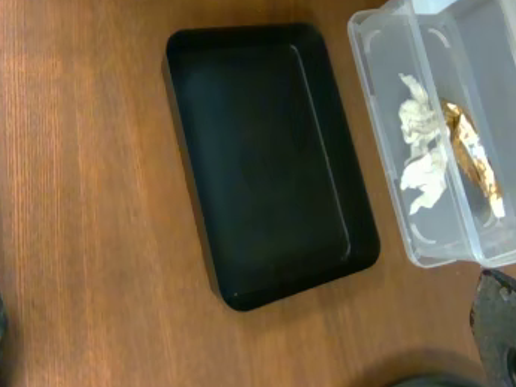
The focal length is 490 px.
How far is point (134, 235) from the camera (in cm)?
44.2
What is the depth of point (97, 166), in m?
0.443
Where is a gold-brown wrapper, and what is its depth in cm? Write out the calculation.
Pixel: (474, 166)
Endpoints: (448, 101), (493, 214)
Size in the image = √((493 − 448)² + (214 − 101)²) = 122 px
Real size ≈ 15.1 cm
Depth = focal length × real size / size in the image = 490 × 15.1 / 122 = 60.6 cm
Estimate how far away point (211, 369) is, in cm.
44.1
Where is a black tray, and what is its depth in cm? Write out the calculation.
Pixel: (273, 172)
Endpoints: (232, 28), (304, 289)
Size in the image = √((304 − 232)² + (289 − 28)²) = 271 px
Real size ≈ 28.0 cm
Depth = focal length × real size / size in the image = 490 × 28.0 / 271 = 50.6 cm
